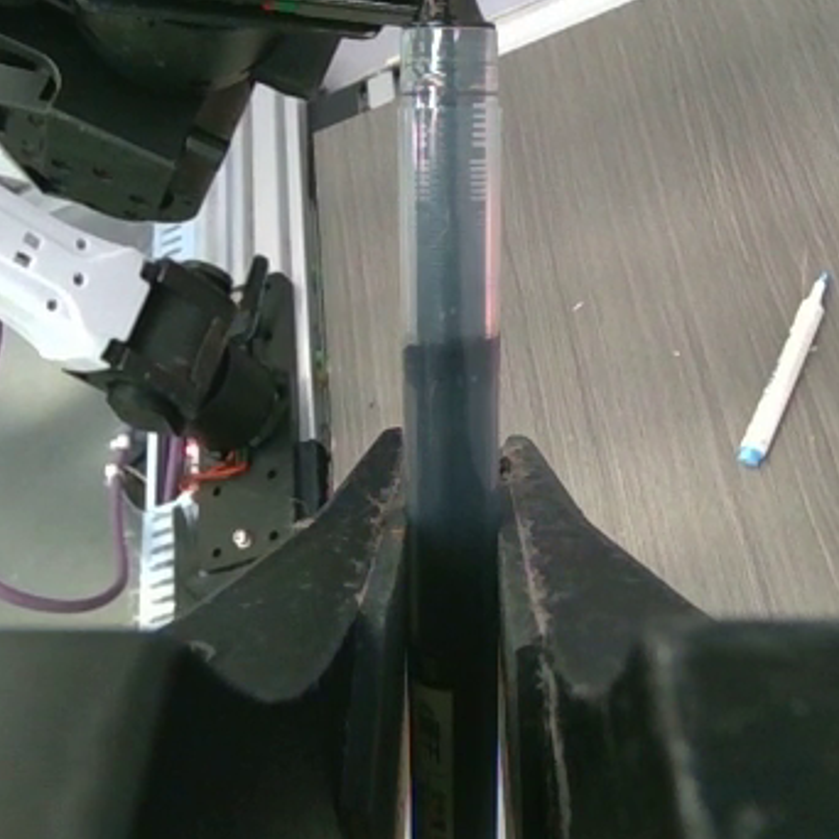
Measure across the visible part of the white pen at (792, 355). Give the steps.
Actual span: about 11.5 cm
Edge pixels: (745, 466), (829, 272)
Apparent span = sqrt((829 - 745)^2 + (466 - 272)^2) = 211 px
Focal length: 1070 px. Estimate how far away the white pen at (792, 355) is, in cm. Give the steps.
Distance = focal length * actual span / apparent span = 1070 * 11.5 / 211 = 58.3 cm
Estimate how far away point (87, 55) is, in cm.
27.8
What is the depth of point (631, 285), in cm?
61.7
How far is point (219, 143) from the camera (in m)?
0.314
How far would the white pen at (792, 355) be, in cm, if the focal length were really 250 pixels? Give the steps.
Distance = focal length * actual span / apparent span = 250 * 11.5 / 211 = 13.6 cm
